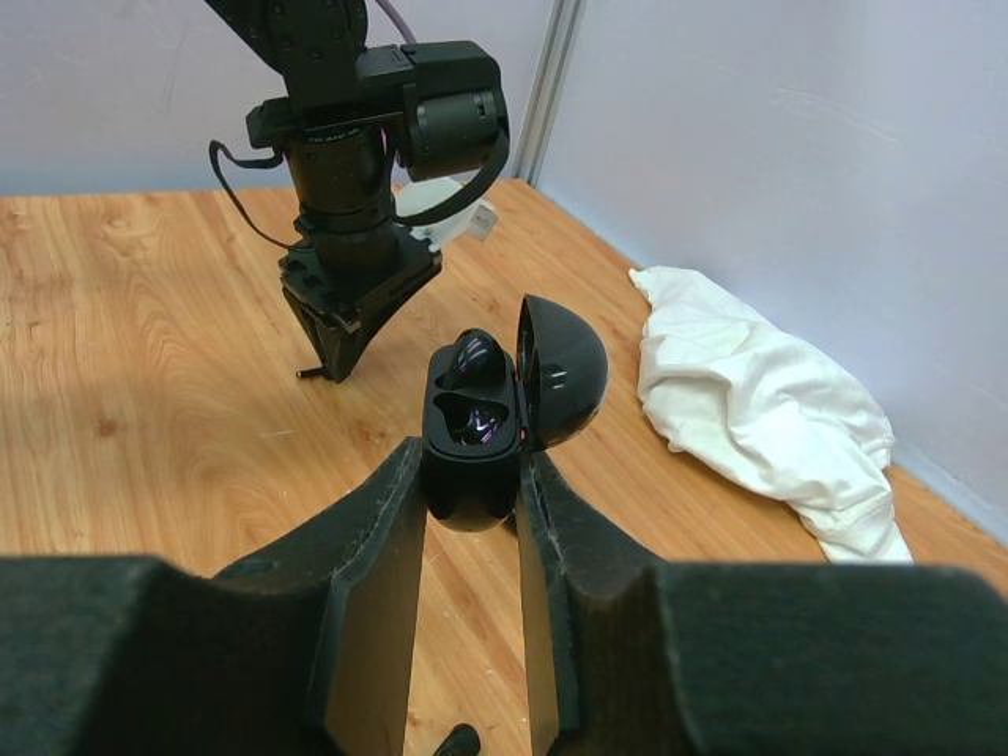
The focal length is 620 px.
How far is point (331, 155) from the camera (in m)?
0.33
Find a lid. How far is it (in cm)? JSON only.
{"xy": [561, 353], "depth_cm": 12.5}
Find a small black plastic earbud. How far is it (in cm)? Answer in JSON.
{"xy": [478, 363], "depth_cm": 13.8}
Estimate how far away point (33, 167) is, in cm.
59.7
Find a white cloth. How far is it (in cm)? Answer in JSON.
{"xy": [741, 394], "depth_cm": 48.5}
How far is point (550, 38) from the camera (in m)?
0.83
